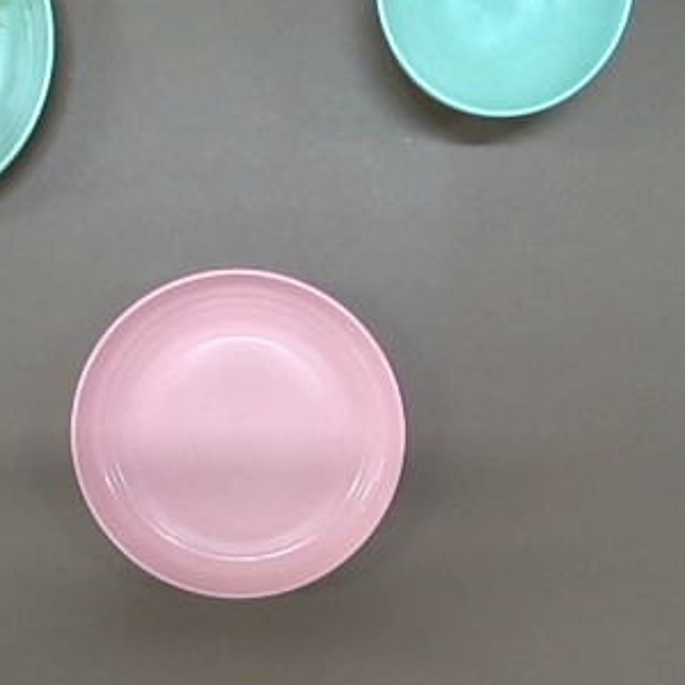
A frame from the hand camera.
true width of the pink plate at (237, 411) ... 0.20 metres
